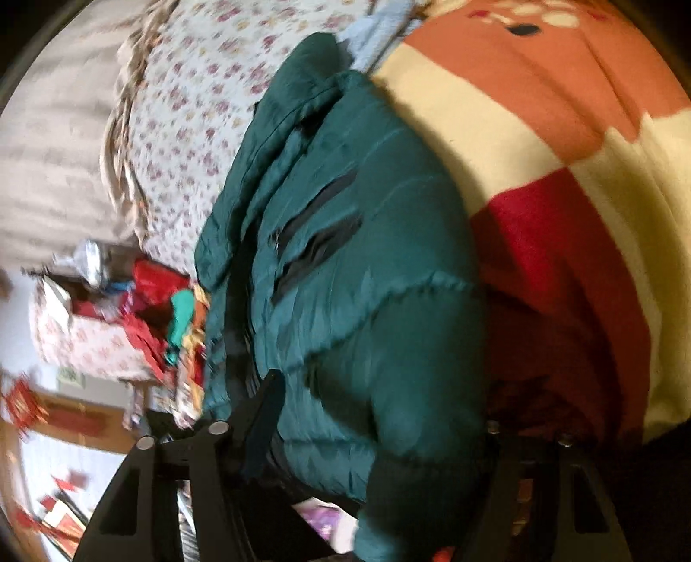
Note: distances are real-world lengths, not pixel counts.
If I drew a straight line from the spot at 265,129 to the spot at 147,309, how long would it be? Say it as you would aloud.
Eighty-six centimetres
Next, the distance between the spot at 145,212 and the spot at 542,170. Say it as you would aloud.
One hundred centimetres
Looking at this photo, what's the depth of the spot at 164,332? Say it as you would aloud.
Seventy-eight centimetres
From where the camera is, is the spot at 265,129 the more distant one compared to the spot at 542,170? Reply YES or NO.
YES
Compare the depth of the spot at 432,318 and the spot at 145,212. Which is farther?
The spot at 145,212
